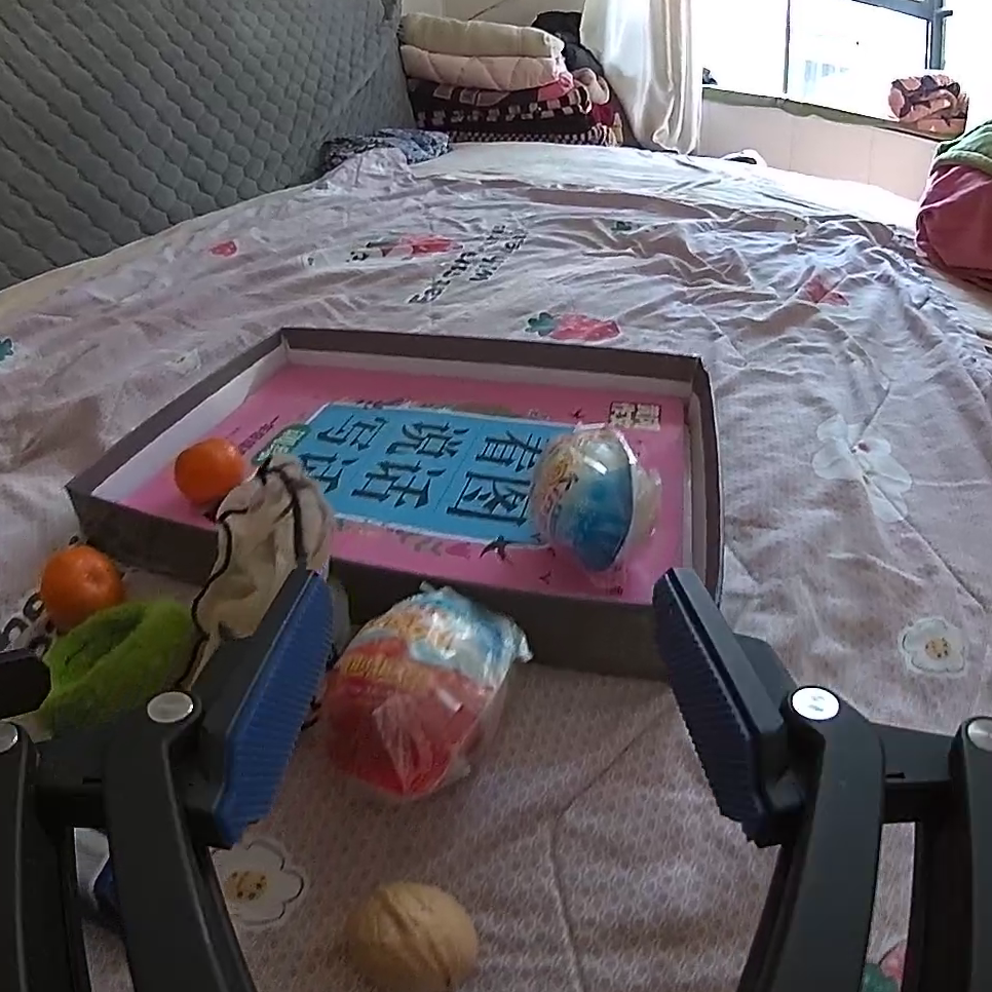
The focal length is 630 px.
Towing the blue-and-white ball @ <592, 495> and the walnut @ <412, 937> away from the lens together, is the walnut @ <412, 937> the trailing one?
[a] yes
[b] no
a
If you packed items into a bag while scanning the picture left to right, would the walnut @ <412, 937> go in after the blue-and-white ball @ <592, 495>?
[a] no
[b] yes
a
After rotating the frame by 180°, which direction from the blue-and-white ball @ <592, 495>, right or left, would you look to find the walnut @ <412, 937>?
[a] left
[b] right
b
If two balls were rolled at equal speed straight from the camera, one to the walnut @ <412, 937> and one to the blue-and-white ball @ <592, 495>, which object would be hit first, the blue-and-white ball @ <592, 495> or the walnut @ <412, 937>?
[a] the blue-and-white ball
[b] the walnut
b
